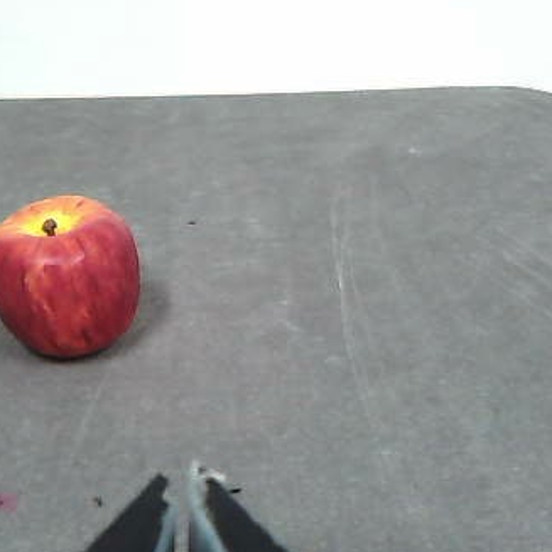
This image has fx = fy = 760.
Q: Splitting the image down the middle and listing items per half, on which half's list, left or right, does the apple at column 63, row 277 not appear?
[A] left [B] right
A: B
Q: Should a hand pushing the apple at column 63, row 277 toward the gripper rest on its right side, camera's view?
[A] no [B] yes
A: A
